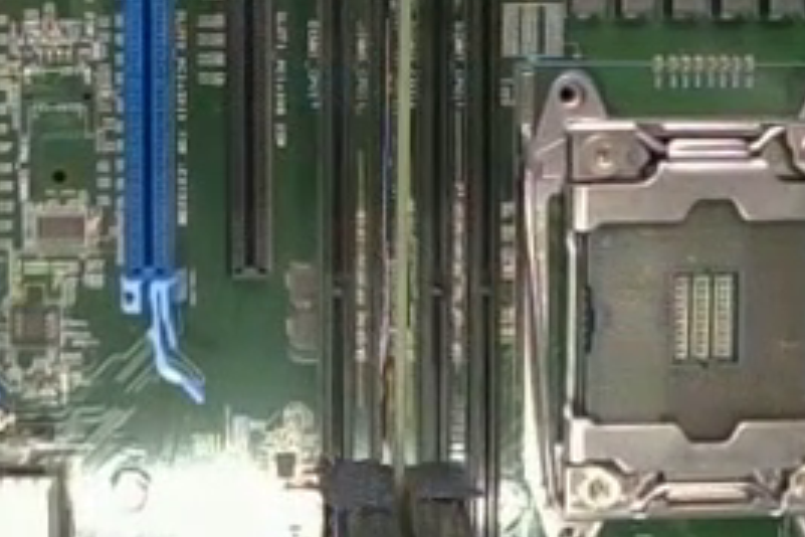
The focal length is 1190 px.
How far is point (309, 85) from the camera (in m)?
0.248
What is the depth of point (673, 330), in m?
0.249
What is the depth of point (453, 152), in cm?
24.7
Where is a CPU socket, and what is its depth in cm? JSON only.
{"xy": [700, 318], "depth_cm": 24.9}
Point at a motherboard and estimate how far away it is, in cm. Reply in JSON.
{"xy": [206, 85], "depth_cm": 24.7}
